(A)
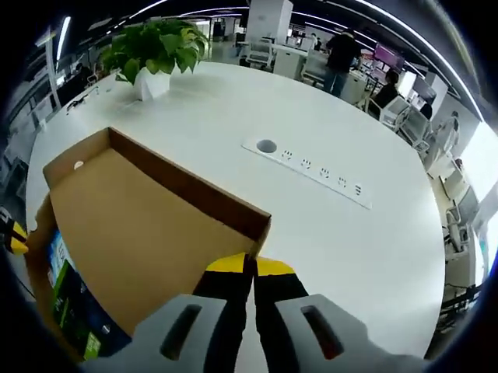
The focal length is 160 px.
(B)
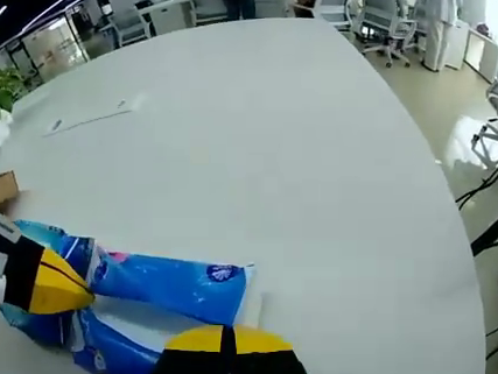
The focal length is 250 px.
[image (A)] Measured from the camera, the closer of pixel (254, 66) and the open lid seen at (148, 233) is the open lid seen at (148, 233).
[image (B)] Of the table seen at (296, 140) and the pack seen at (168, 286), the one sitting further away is the table.
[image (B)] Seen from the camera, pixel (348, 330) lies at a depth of 14.3 cm.
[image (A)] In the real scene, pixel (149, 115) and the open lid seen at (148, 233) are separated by 37.6 cm, point to point.
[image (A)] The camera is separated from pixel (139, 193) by 17.6 cm.
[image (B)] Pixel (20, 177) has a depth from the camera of 33.8 cm.
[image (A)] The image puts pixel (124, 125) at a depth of 34.3 cm.
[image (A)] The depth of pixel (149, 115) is 37.3 cm.
